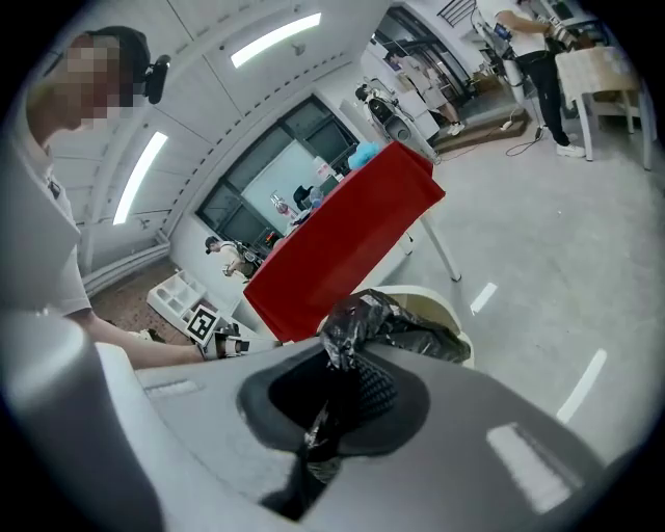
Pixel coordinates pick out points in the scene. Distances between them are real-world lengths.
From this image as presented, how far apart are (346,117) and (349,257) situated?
3.50m

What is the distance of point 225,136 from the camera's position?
6.926 feet

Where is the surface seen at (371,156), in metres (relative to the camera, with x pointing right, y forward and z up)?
(0.130, 0.507, 0.381)

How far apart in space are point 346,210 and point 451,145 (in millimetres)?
3086

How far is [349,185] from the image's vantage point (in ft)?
1.62

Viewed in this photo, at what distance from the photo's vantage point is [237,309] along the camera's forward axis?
2.86m

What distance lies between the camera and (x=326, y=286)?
58.7 centimetres

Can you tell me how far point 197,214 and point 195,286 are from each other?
5.139ft

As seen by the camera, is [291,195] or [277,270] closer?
[277,270]

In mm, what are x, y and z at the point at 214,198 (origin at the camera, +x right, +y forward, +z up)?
(-2640, 2795, 1338)

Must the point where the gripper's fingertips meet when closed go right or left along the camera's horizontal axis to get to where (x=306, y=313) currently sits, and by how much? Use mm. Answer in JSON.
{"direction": "left", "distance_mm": 113}

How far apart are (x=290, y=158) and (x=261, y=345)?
142.36 inches

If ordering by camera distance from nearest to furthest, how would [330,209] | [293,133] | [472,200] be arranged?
[330,209], [472,200], [293,133]

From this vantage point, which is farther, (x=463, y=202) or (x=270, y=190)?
(x=270, y=190)

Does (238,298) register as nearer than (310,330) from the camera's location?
No

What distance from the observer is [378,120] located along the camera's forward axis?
6.064 feet

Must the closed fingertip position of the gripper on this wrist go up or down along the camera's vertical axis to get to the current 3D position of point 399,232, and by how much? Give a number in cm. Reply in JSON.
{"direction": "up", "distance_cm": 16.0}

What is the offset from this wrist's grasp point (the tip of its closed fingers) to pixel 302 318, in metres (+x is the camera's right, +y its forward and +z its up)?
(-0.127, 0.502, -0.183)

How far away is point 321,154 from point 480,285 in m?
3.56

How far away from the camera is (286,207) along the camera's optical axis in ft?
2.65

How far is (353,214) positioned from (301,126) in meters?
3.60

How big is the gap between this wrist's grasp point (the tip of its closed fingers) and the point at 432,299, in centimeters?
19.1

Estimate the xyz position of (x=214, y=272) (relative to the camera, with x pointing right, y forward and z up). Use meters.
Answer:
(-2.542, 2.812, -0.258)

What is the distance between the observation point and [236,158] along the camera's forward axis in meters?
2.60

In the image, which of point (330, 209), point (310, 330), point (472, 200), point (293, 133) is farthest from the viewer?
point (293, 133)

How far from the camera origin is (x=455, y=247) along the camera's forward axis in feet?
3.07

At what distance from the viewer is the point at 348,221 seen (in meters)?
0.53
